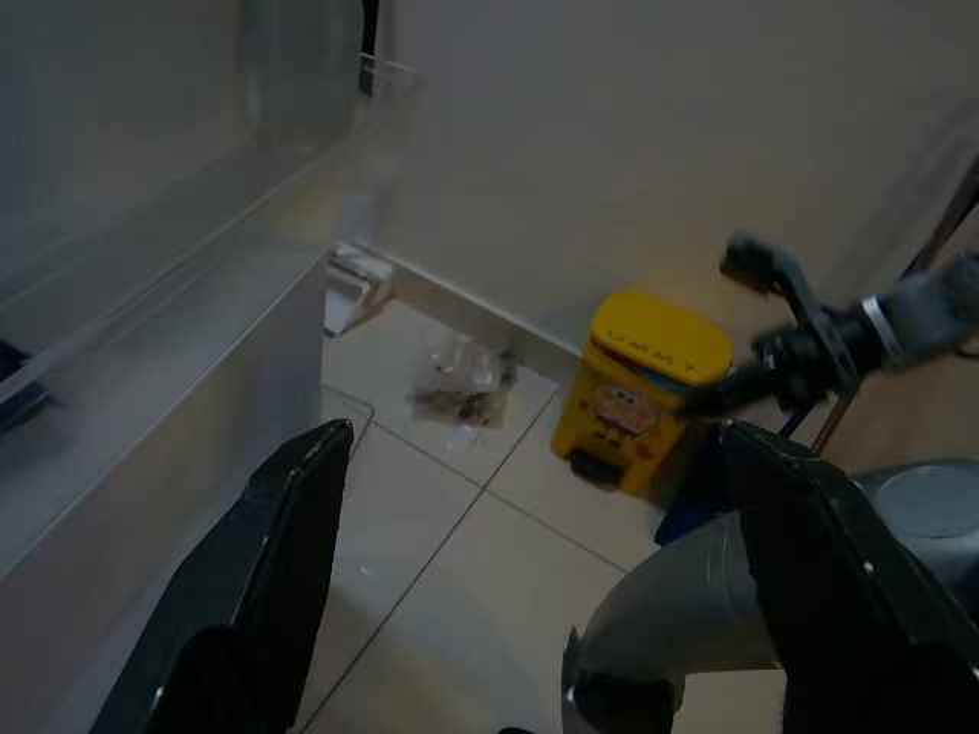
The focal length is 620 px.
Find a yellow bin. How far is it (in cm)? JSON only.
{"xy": [650, 350], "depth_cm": 97.2}
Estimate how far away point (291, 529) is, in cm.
8.0
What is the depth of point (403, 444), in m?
1.113
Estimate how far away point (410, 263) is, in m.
1.304
